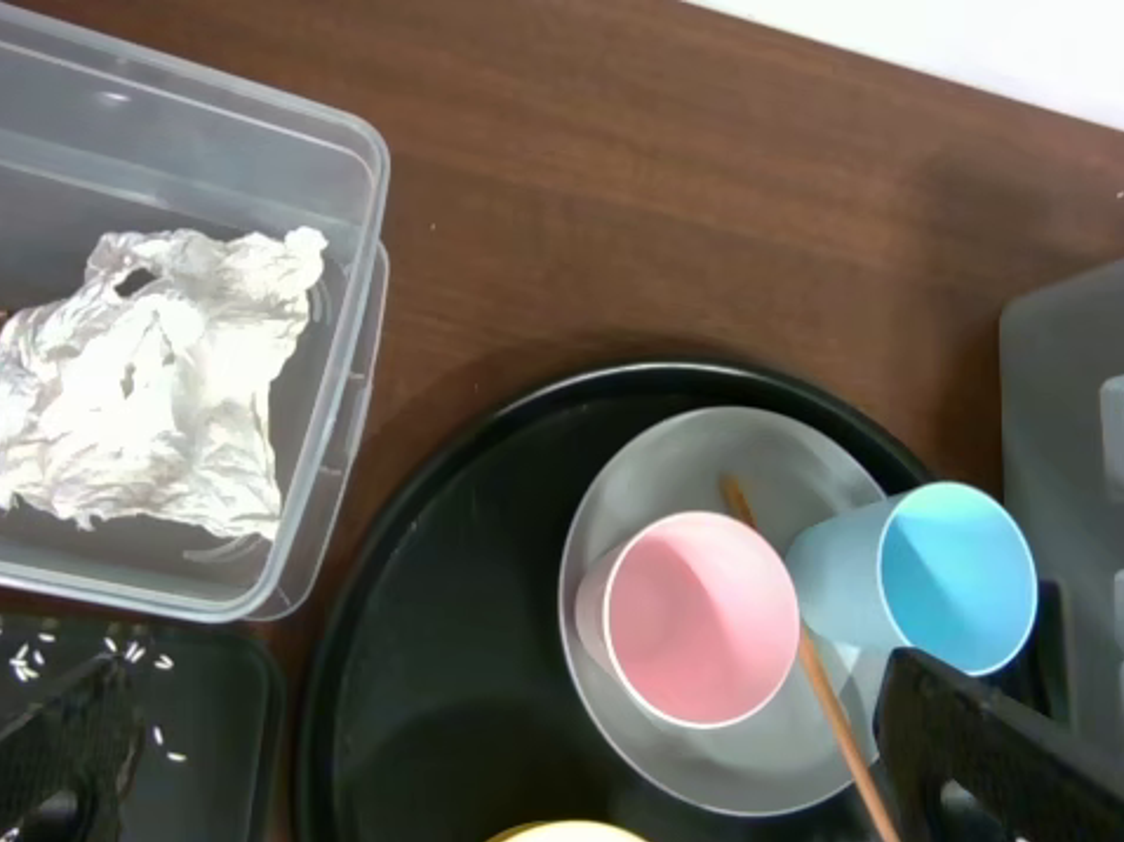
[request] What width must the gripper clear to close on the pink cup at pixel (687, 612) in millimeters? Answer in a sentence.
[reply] To fit around the pink cup at pixel (687, 612), the fingers should spread 77 millimetres.
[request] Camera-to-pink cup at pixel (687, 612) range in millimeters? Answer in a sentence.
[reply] The camera's distance to the pink cup at pixel (687, 612) comes out to 296 millimetres.
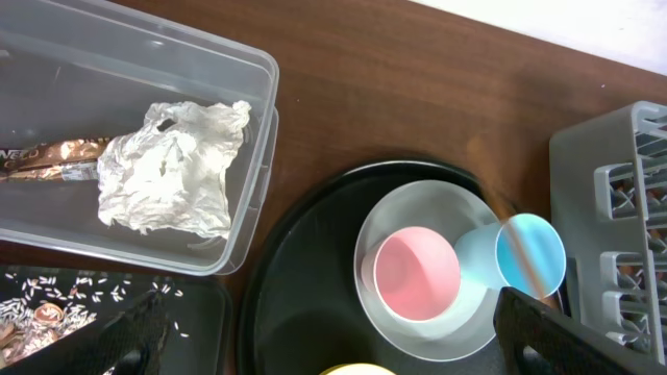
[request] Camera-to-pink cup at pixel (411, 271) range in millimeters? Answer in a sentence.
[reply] The camera's distance to the pink cup at pixel (411, 271) comes out to 295 millimetres.
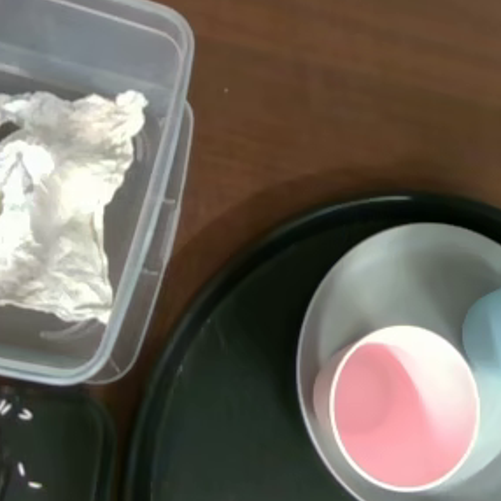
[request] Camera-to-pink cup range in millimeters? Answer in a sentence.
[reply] The camera's distance to the pink cup comes out to 291 millimetres.
